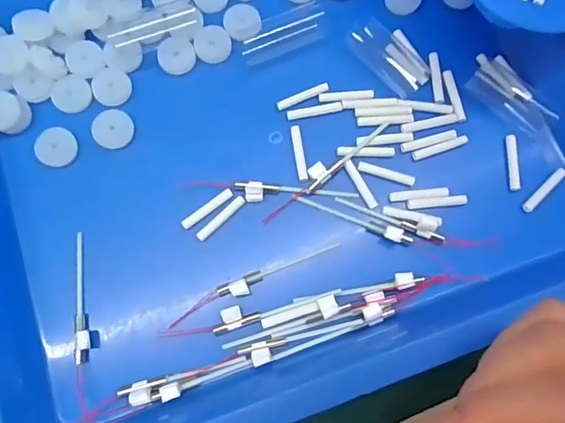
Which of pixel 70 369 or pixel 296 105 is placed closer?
pixel 70 369

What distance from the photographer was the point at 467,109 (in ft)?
0.884

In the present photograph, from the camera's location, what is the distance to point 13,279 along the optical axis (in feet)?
0.805

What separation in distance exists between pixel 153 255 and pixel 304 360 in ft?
0.297

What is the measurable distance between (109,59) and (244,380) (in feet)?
0.612

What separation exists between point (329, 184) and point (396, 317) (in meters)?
0.074

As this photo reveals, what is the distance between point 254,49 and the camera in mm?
278

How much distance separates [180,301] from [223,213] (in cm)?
4.9

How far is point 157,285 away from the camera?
0.815 ft

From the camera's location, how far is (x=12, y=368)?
22.7 cm

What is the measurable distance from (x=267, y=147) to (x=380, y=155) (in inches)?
2.40

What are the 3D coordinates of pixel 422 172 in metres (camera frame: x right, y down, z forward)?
(0.074, -0.021, 0.263)

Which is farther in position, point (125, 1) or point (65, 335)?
point (125, 1)

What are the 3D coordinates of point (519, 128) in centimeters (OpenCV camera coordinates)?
(12.7, -4.5, 26.5)

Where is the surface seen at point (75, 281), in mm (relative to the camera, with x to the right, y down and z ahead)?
(-103, 34, 250)

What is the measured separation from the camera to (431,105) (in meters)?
0.271

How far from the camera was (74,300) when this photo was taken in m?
0.248

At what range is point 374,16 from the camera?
0.283 metres

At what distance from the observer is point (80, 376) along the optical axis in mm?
238

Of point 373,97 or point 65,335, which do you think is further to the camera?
point 373,97

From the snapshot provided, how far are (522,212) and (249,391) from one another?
0.164m
